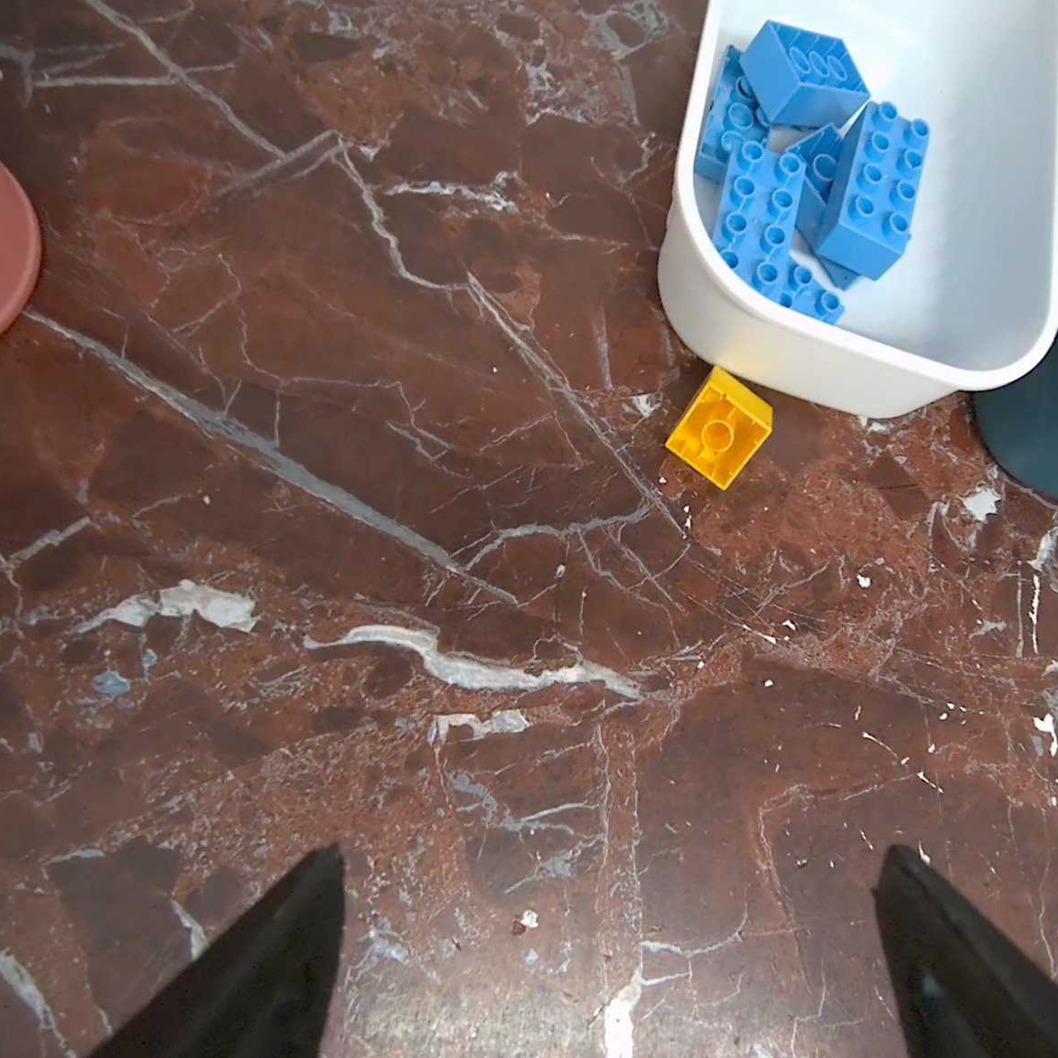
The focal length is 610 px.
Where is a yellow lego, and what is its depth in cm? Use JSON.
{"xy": [723, 431], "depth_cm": 25.4}
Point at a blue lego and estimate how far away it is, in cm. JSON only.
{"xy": [861, 238], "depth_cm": 25.3}
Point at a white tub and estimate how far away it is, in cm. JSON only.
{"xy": [951, 325], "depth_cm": 29.0}
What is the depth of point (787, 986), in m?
0.233
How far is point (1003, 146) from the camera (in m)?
0.289
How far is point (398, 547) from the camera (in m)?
0.233
